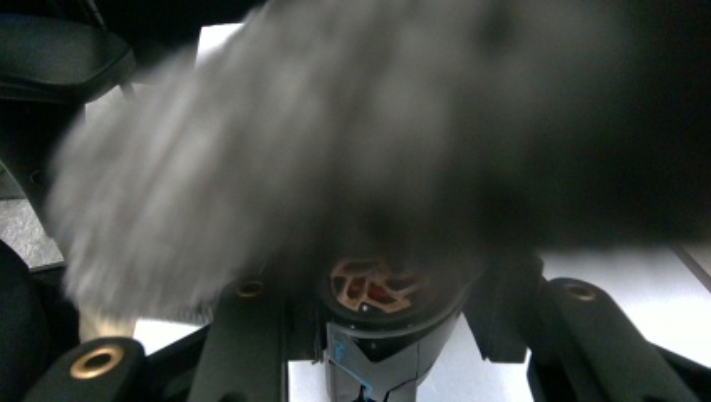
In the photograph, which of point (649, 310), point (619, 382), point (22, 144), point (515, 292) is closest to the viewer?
point (619, 382)

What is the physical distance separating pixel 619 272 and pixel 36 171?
505 millimetres

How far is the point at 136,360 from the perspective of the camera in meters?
0.053

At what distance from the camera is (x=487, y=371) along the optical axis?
0.175 metres

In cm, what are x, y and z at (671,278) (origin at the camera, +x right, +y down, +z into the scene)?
(18.7, 4.6, 21.4)

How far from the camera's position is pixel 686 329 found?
0.193 m

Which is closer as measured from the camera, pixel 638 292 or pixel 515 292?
pixel 515 292

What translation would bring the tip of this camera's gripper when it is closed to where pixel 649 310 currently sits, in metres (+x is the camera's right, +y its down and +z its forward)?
(0.154, 0.054, 0.087)

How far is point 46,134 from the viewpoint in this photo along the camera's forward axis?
34.2 cm

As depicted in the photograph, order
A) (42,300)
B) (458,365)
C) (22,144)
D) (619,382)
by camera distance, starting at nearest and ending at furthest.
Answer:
1. (619,382)
2. (458,365)
3. (42,300)
4. (22,144)

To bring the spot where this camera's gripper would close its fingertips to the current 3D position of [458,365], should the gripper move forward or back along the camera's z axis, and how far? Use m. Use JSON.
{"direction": "forward", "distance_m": 0.064}

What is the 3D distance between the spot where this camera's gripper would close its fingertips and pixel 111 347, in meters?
0.075

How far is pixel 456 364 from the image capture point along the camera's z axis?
0.176 meters

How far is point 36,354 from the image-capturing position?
0.220 m

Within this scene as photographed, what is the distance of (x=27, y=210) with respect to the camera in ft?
3.432

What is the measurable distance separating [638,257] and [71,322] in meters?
0.393

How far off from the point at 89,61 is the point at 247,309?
1.091 ft

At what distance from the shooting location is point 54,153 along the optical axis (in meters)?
0.360

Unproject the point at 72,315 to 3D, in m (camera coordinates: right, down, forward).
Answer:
(-0.215, 0.088, 0.275)

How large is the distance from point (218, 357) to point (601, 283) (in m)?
0.228

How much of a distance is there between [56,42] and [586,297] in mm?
396

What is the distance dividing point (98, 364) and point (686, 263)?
294mm

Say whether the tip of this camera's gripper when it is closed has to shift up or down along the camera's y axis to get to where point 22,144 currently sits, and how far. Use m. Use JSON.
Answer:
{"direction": "up", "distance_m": 0.059}

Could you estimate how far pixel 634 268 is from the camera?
218 mm

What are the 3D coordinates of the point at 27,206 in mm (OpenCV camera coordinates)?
(-954, 18, 1054)

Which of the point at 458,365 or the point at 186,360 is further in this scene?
the point at 458,365

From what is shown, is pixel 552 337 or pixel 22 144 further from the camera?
pixel 22 144
